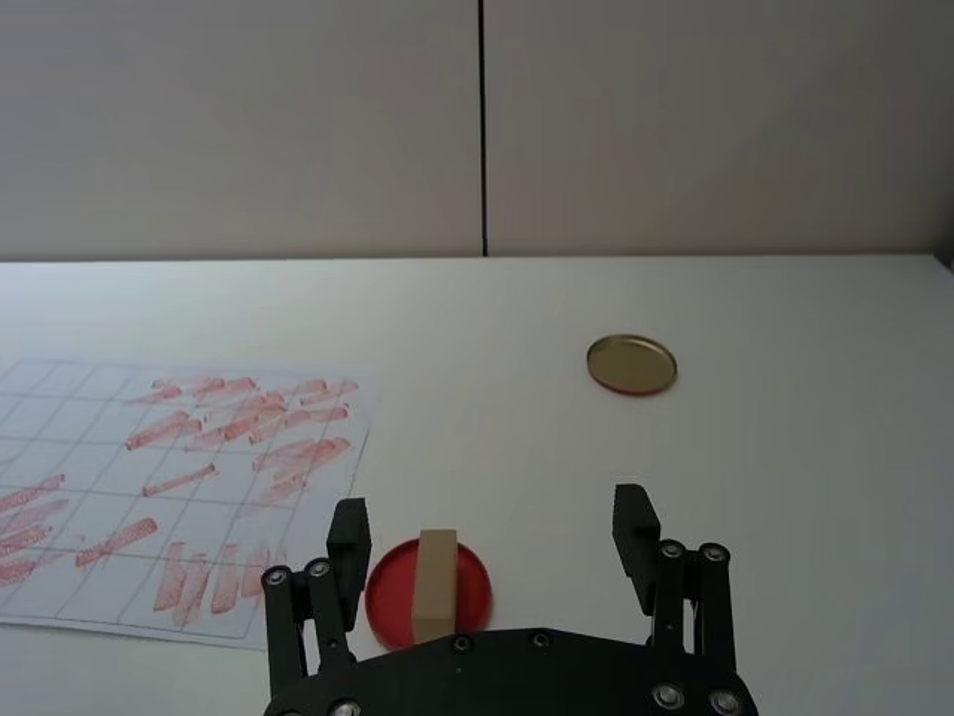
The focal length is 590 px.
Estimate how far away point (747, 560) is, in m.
0.320
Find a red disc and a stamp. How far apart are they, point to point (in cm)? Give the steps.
Red disc: pixel (391, 595), depth: about 30.3 cm
Stamp: pixel (436, 583), depth: about 26.8 cm
Difference in the image plane: about 3.2 cm
Depth difference = 30.3 - 26.8 = 3.5 cm
Distance = sqrt(difference in the image plane^2 + depth difference^2) = sqrt(3.2^2 + 3.5^2) = 4.7 cm
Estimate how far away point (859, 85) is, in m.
0.458
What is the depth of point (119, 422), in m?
0.403
